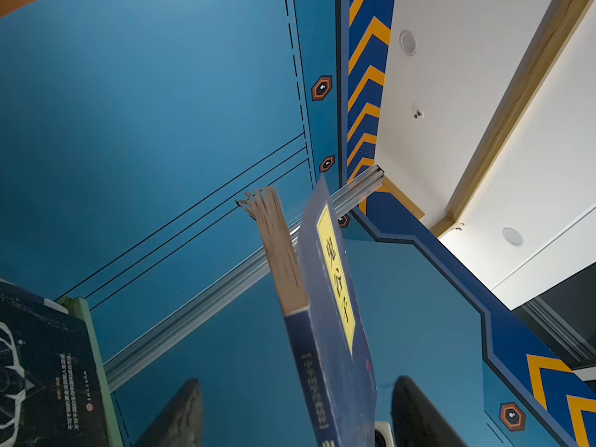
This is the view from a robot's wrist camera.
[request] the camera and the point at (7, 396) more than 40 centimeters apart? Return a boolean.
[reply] False
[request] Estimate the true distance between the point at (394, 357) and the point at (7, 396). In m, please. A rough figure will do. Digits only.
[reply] 0.62
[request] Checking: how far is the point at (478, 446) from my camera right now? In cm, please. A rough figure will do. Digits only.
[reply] 59
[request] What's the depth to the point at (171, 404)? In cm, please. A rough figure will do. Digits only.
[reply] 8
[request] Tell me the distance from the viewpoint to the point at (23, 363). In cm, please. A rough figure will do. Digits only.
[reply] 24
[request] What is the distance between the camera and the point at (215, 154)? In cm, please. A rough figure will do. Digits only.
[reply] 50
